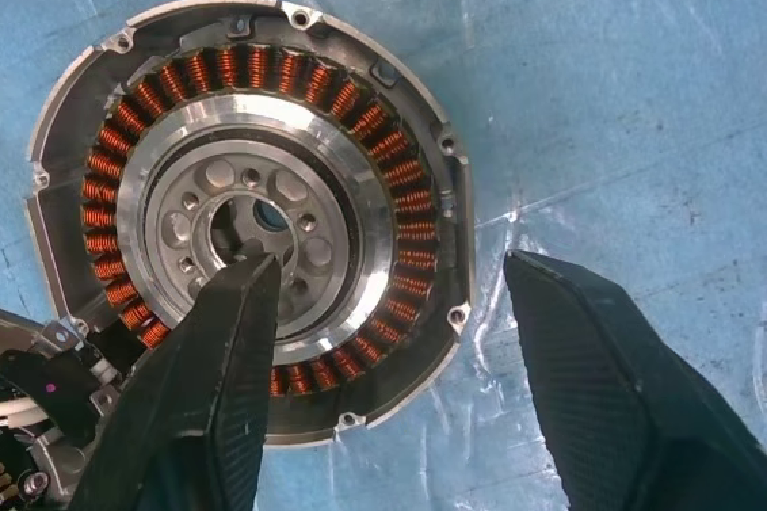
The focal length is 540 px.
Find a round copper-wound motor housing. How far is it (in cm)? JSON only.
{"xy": [235, 126], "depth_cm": 11.1}
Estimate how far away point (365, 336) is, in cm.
12.2
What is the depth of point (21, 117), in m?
0.146
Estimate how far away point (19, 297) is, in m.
0.166
